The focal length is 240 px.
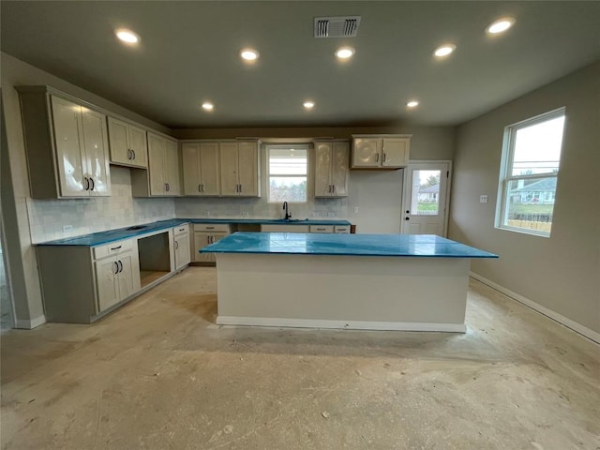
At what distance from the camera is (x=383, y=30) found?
6.48ft

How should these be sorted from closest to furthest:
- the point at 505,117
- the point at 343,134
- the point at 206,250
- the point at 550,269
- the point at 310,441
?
the point at 310,441 → the point at 206,250 → the point at 550,269 → the point at 505,117 → the point at 343,134

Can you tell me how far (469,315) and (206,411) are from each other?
293cm

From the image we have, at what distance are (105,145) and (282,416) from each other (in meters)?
3.55

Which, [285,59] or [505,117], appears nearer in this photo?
[285,59]

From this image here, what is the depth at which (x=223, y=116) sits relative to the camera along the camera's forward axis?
420 centimetres

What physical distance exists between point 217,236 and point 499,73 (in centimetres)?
472

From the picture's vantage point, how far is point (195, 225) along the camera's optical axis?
468cm

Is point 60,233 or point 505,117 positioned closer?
point 60,233

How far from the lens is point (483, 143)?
4008 millimetres

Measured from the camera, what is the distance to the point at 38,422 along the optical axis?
1511 mm

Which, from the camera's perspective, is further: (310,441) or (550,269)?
(550,269)

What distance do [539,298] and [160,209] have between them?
239 inches

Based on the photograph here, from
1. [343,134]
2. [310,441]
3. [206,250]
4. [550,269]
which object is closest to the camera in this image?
[310,441]

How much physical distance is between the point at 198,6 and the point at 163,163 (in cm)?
307

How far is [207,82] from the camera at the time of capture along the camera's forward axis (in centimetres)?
289

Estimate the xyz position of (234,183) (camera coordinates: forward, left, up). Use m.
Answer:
(4.80, 1.30, 0.83)

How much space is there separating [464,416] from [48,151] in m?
4.21

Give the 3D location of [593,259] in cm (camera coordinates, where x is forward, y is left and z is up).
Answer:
(244, -298, -35)

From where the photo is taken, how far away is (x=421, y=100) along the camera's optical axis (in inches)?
136

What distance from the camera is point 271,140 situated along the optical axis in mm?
4719

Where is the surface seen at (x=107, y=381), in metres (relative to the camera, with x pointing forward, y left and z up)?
(1.84, 1.48, -1.20)

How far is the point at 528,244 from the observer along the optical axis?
10.4ft
